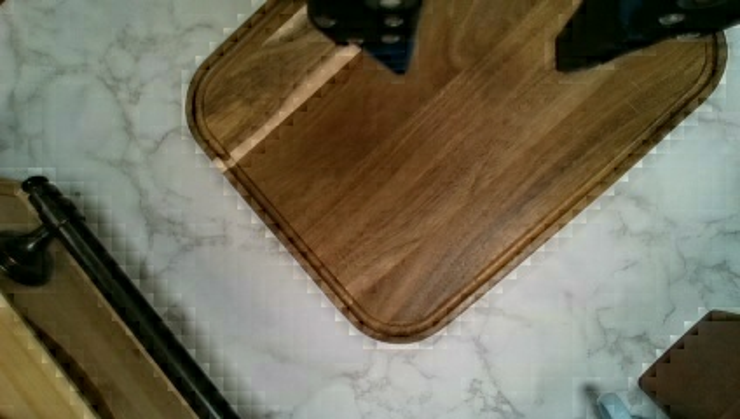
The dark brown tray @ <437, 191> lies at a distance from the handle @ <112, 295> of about 0.262 m.
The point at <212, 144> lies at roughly 0.477 m from the camera.
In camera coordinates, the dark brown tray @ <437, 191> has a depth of 0.449 m.
